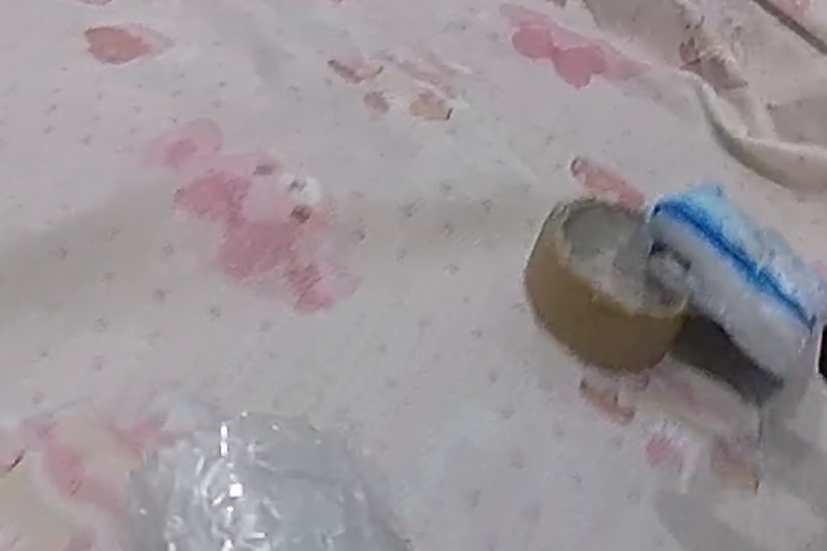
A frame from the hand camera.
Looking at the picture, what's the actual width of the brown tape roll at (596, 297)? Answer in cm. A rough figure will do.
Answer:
3
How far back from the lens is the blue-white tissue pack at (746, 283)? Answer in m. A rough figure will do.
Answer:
0.21
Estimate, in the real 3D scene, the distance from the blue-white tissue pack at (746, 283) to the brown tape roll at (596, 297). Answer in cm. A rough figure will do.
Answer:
4
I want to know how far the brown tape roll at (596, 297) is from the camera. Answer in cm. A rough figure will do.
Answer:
21
